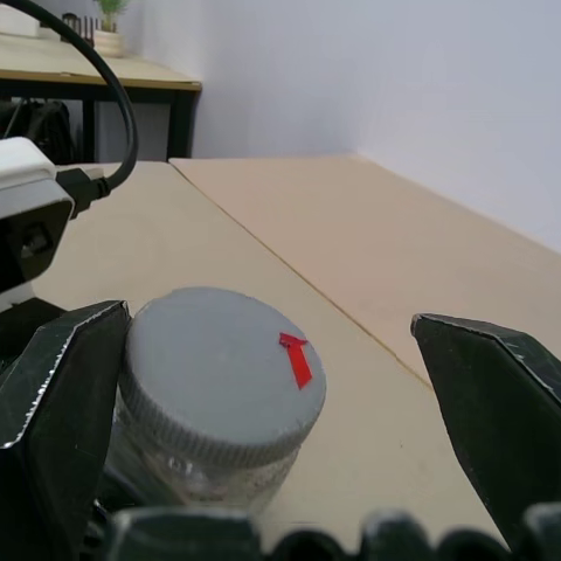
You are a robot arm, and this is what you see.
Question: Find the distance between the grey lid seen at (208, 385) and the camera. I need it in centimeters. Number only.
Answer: 8.9

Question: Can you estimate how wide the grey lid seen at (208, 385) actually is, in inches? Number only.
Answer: 1.6

